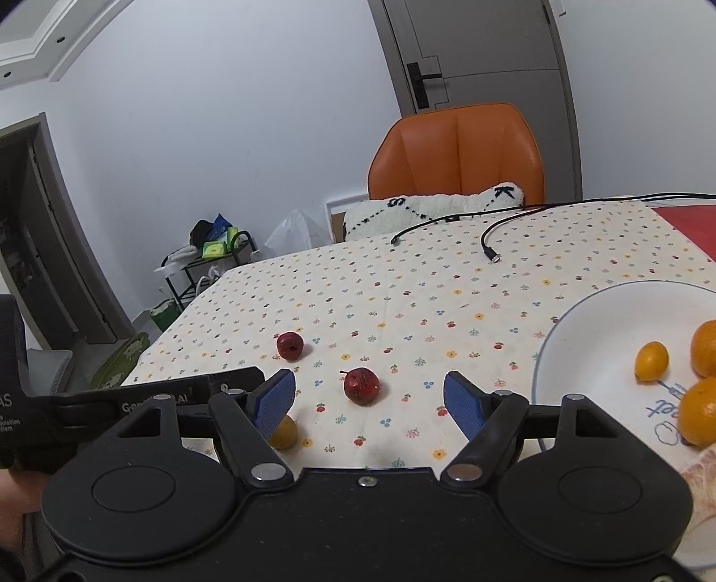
sensor-to-kumquat seen at [651, 361] distance (m) = 0.148
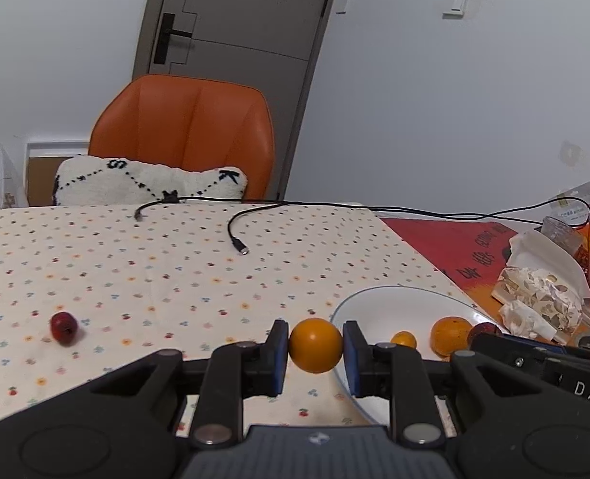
sensor-to-orange chair seen at [187, 131] distance (m) = 0.867
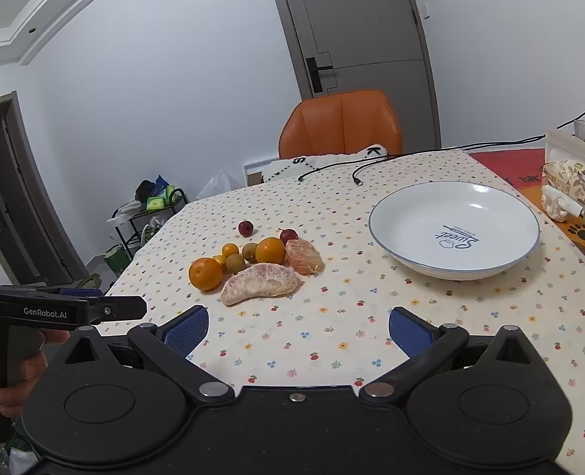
sensor-to-peeled pomelo wedge seen at [259, 284] distance (m) = 0.314
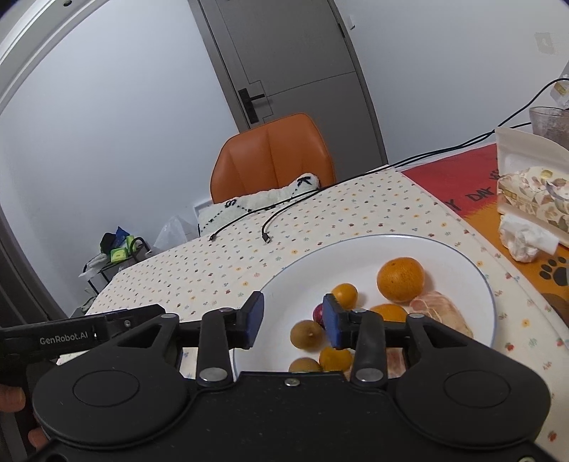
sensor-to-white plate seen at [458, 295] distance (m) = 0.179
